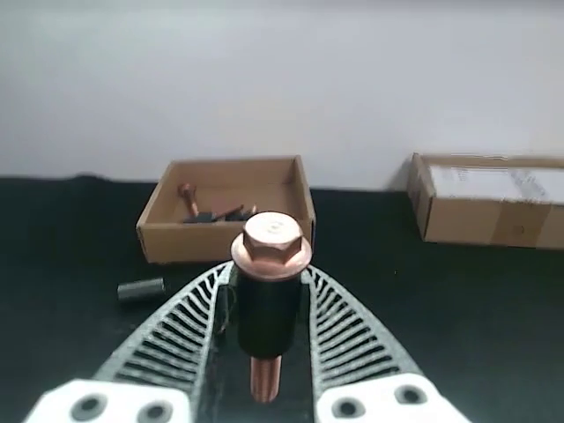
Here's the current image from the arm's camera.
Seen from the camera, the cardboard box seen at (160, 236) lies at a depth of 35.8cm.
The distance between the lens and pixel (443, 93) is 42.9cm.
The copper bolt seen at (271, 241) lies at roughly 11.1cm from the camera.
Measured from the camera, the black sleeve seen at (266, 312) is 11.8cm away.
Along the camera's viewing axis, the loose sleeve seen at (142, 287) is 32.9cm out.
